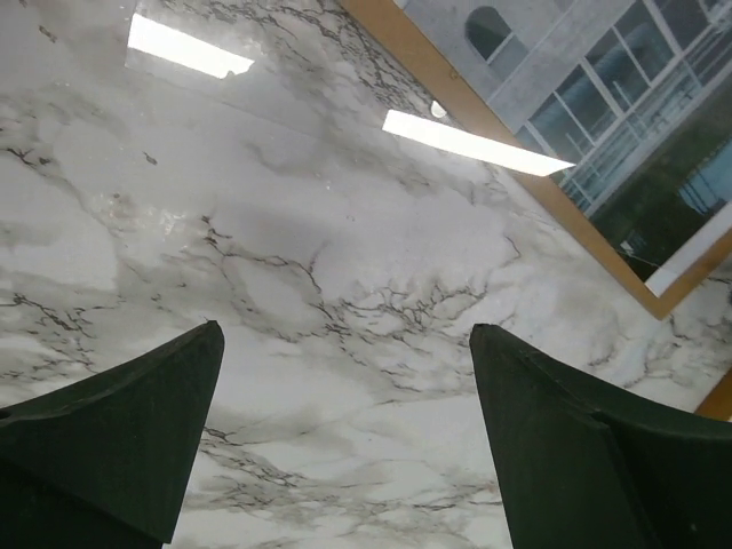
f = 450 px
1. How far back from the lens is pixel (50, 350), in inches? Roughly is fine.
Roughly 8 in.
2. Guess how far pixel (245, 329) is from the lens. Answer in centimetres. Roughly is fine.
Roughly 23 cm.
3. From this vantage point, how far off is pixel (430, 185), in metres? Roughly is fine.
Roughly 0.21 m.
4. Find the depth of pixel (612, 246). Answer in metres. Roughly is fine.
Roughly 0.24 m.
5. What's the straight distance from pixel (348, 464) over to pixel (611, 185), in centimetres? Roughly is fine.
Roughly 22 cm.
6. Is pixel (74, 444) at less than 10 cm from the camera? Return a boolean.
True
